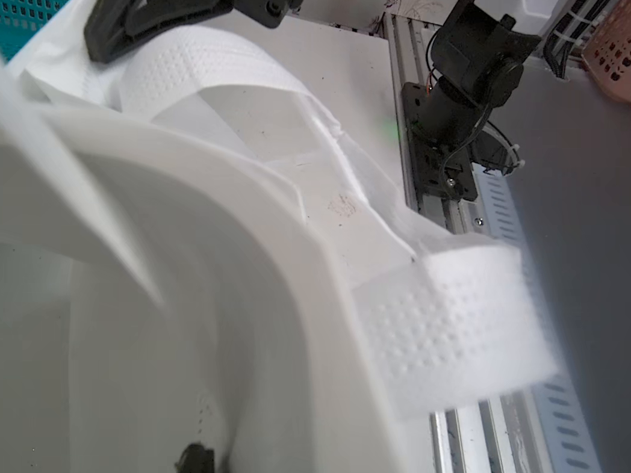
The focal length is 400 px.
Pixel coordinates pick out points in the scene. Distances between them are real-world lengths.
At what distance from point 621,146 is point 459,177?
318mm

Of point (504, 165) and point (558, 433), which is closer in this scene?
point (558, 433)

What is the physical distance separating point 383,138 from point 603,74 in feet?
1.526

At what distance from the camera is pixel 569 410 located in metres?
0.379

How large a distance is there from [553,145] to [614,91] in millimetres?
214

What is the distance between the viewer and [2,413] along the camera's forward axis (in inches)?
9.25

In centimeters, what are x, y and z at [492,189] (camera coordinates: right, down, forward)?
(20.3, -5.2, 52.8)

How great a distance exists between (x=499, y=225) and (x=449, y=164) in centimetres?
8.6

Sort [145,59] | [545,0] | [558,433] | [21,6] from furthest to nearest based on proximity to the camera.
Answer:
[21,6], [545,0], [558,433], [145,59]

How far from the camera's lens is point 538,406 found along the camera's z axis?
0.372 m

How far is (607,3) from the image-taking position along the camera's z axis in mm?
743

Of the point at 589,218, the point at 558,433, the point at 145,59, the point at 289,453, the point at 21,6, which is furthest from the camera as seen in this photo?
the point at 589,218

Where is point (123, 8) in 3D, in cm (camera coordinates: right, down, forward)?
(-6.4, -7.1, 12.5)

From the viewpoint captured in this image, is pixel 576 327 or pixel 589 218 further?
pixel 589 218

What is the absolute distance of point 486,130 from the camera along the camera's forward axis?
0.548 metres

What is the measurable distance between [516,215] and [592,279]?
0.093 meters

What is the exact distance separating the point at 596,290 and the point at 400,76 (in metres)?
0.360

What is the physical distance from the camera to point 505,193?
532 millimetres

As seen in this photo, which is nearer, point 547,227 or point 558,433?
point 558,433

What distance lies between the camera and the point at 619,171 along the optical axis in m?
0.631

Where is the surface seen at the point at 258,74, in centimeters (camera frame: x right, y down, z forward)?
(-1.9, -4.7, 12.4)

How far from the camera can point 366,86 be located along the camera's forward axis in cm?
59.4

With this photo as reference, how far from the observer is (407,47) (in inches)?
27.37
